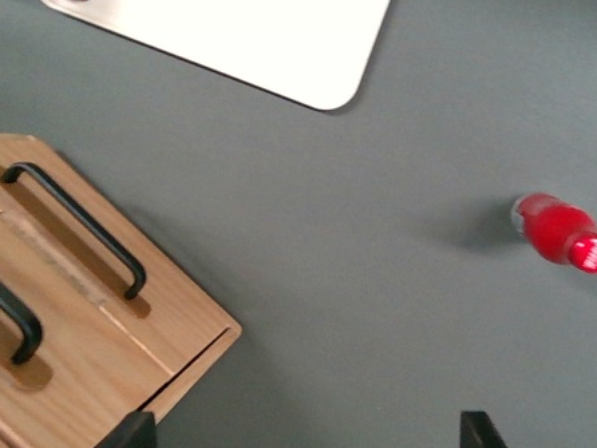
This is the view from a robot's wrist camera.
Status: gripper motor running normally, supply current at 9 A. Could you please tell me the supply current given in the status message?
9 A
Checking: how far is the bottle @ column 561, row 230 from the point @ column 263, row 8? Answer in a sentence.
Measured in 3D, the distance from the bottle @ column 561, row 230 to the point @ column 263, row 8 is 376 mm.
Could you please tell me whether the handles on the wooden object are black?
Yes, they are black.
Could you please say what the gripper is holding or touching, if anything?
The gripper does not appear to be holding or touching anything.
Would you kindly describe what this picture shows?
A grey surface seen from above holds a wooden object with dark handles, a small red bottle and part of a white board-like item with rounded corners.
